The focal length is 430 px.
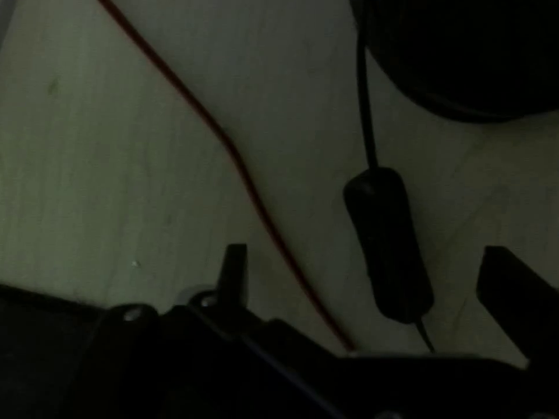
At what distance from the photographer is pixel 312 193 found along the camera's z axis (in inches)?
6.39

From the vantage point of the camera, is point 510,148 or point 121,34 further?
point 510,148

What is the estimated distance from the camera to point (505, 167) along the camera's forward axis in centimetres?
17.0

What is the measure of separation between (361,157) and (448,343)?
3.54 inches

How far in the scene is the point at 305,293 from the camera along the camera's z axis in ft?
0.551

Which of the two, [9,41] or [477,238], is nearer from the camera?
[9,41]

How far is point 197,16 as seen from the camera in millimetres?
147

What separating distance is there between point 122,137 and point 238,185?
0.144 feet

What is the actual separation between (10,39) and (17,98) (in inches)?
0.74

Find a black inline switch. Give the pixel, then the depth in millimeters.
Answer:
(389, 244), 152 millimeters

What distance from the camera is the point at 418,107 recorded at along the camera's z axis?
0.162 meters

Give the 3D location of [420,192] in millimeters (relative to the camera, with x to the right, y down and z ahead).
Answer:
(56, -7, 168)

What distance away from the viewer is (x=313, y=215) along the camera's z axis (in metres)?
0.164

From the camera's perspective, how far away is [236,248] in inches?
5.92

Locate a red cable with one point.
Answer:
(239, 161)

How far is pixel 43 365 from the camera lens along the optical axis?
0.161 m

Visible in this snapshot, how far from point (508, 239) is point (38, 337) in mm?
188

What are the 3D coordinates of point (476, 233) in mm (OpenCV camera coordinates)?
(81, 10, 174)
